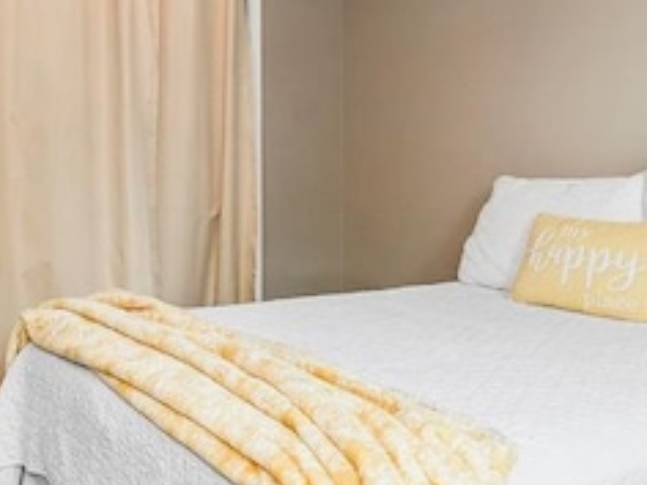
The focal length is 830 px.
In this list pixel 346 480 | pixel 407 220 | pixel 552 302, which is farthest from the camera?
pixel 407 220

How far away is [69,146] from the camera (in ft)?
10.0

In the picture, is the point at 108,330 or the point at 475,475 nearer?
the point at 475,475

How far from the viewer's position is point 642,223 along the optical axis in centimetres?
249

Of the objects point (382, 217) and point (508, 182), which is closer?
point (508, 182)

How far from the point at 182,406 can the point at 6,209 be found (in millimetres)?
1771

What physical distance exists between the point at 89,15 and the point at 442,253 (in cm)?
174

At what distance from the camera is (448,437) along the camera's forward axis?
130 cm

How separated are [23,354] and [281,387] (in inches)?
35.1

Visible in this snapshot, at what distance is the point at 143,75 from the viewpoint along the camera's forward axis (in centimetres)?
324

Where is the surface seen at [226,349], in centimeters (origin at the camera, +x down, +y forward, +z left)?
(21, 171, 20)

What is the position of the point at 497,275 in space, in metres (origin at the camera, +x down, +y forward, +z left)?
(0.09, 2.86, -0.55)

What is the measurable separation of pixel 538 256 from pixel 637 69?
0.78 metres

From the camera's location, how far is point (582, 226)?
102 inches

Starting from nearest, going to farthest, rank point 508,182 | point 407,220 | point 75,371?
point 75,371 < point 508,182 < point 407,220

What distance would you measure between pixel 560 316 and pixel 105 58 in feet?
6.12

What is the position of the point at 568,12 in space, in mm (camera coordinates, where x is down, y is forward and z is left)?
(-834, 3049, -862)

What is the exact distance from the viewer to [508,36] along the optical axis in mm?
3260

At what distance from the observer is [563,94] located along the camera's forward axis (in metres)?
3.10

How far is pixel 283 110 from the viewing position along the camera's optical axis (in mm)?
3833

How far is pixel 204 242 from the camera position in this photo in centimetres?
352

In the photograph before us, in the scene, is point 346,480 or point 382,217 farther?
point 382,217

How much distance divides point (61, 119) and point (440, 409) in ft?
6.83
